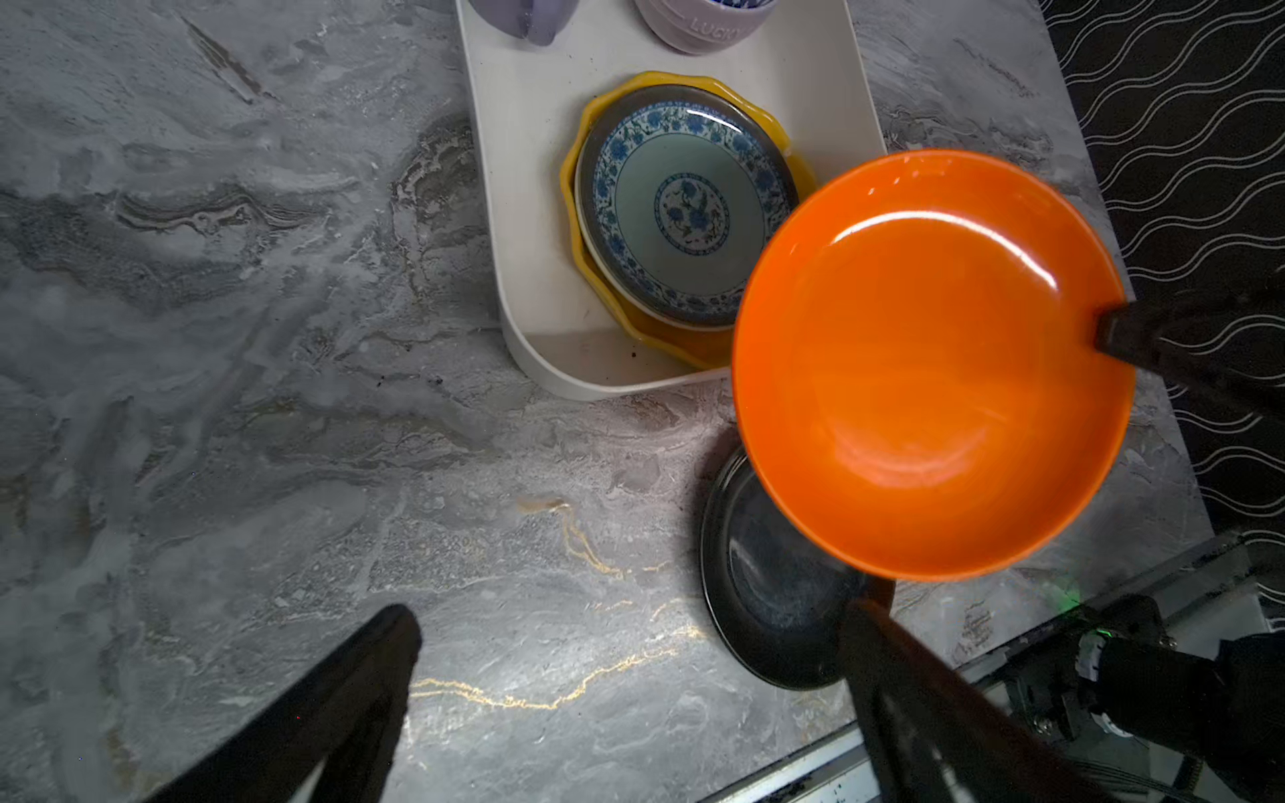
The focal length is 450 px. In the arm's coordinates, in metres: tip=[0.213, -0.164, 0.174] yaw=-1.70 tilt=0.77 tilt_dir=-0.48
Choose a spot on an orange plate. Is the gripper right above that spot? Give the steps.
Orange plate: pixel (934, 405)
Where the gripper would land: (530, 554)
Offset right in the picture ≈ 0.148 m
Offset up in the picture ≈ 0.063 m
Picture right, in the arm's axes = (cos(yaw), sin(yaw)) = (cos(-1.70), sin(-1.70)) = (-0.129, -0.992)
Picture up, in the arm's axes = (-sin(yaw), cos(yaw)) = (0.992, -0.129)
Move = offset right * picture right + offset up * picture up = 0.148 * (-0.129, -0.992) + 0.063 * (0.992, -0.129) = (0.043, -0.155) m
Target = tip + move = (0.213, -0.164) + (0.043, -0.155) = (0.256, -0.319) m
Distance to move = sqrt(0.043^2 + (-0.155)^2) = 0.161 m
Lined up (within 0.02 m)? 0.161 >= 0.02, so no
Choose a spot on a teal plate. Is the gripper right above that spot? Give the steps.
Teal plate: pixel (684, 185)
Where the gripper would land: (530, 554)
Offset right in the picture ≈ 0.087 m
Offset up in the picture ≈ 0.220 m
Picture right, in the arm's axes = (cos(yaw), sin(yaw)) = (cos(-1.70), sin(-1.70)) = (-0.129, -0.992)
Picture up, in the arm's axes = (-sin(yaw), cos(yaw)) = (0.992, -0.129)
Move = offset right * picture right + offset up * picture up = 0.087 * (-0.129, -0.992) + 0.220 * (0.992, -0.129) = (0.207, -0.115) m
Target = tip + move = (0.213, -0.164) + (0.207, -0.115) = (0.420, -0.279) m
Distance to move = sqrt(0.207^2 + (-0.115)^2) = 0.237 m
Lined up (within 0.02 m)? 0.237 >= 0.02, so no
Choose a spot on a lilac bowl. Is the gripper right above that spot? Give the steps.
Lilac bowl: pixel (698, 26)
Where the gripper would land: (530, 554)
Offset right in the picture ≈ 0.085 m
Offset up in the picture ≈ 0.310 m
Picture right, in the arm's axes = (cos(yaw), sin(yaw)) = (cos(-1.70), sin(-1.70)) = (-0.129, -0.992)
Picture up, in the arm's axes = (-sin(yaw), cos(yaw)) = (0.992, -0.129)
Move = offset right * picture right + offset up * picture up = 0.085 * (-0.129, -0.992) + 0.310 * (0.992, -0.129) = (0.297, -0.124) m
Target = tip + move = (0.213, -0.164) + (0.297, -0.124) = (0.510, -0.288) m
Distance to move = sqrt(0.297^2 + (-0.124)^2) = 0.322 m
Lined up (within 0.02 m)? 0.322 >= 0.02, so no
